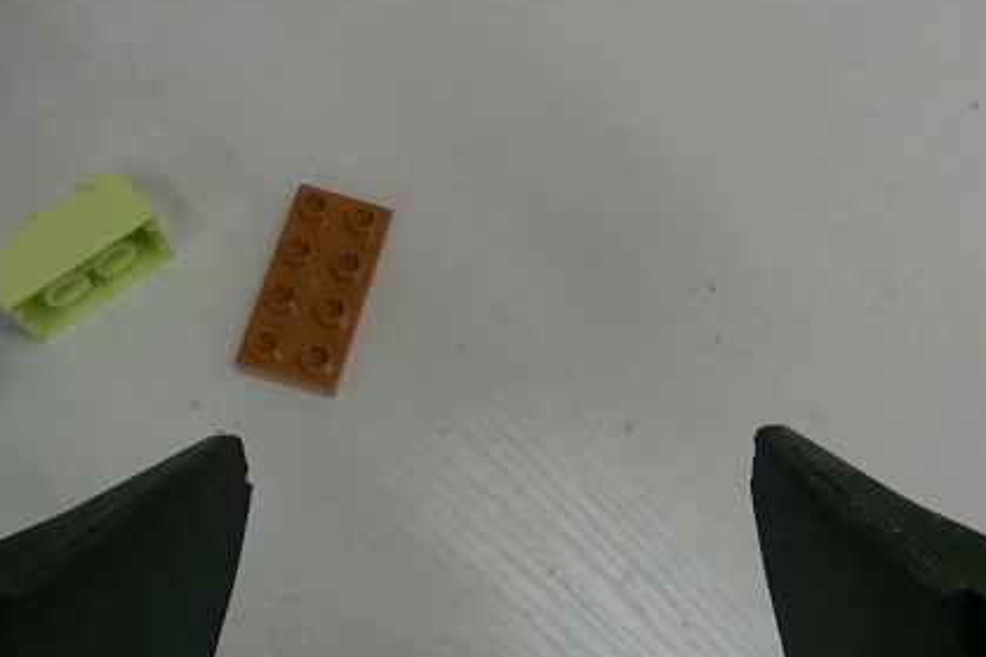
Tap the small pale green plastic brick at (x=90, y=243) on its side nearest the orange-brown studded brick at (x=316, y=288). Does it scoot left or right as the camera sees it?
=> left
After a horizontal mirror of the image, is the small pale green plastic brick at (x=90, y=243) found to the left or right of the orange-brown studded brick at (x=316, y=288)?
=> right
